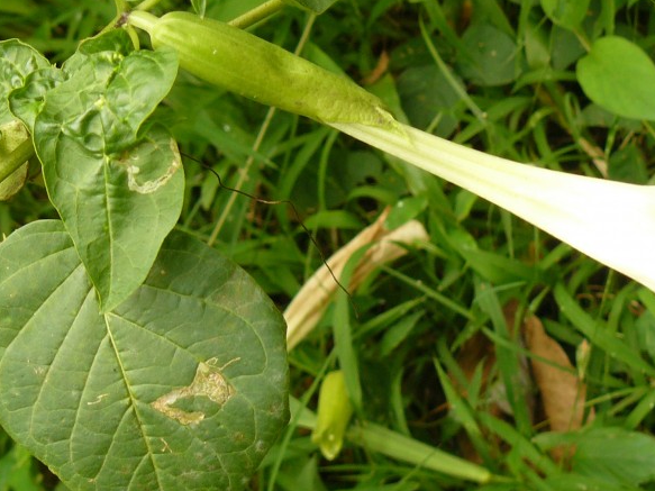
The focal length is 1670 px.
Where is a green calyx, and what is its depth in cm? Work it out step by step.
Location: (261, 69)
Endpoints: (128, 17), (392, 123)
Size in the image = sqrt((392 - 128)^2 + (123 - 17)^2) = 284 px
Real size ≈ 5.5 cm
Distance = focal length * real size / size in the image = 1670 * 5.5 / 284 = 32.3 cm
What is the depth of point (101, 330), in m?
0.336
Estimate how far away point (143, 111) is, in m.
0.311
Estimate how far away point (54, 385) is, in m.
0.333
